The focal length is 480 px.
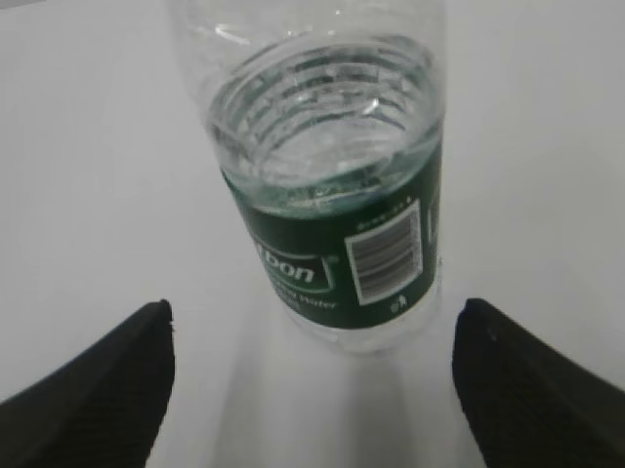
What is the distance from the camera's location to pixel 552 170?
0.22 m

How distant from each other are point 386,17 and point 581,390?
11.93 inches

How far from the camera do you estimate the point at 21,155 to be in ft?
1.02

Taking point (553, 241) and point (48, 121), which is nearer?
point (553, 241)

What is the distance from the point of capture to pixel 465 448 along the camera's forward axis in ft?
0.50

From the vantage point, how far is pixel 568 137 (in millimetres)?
229

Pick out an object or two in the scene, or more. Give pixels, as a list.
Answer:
- bottle [337, 194]

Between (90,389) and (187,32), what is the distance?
1.136 feet

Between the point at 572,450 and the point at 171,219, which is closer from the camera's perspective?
the point at 572,450

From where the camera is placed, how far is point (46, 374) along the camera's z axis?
20.2 cm

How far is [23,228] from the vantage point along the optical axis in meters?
0.27

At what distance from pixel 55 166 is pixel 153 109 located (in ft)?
0.23

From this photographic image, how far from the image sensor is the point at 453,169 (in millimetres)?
231

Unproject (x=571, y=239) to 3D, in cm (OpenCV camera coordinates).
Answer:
(10.3, 0.9, 19.4)

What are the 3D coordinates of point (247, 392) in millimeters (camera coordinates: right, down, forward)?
(-25, 66, 180)

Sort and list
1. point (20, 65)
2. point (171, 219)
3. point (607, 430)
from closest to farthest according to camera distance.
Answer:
point (607, 430)
point (171, 219)
point (20, 65)

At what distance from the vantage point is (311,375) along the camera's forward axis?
0.588 ft

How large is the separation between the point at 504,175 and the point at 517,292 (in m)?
0.06
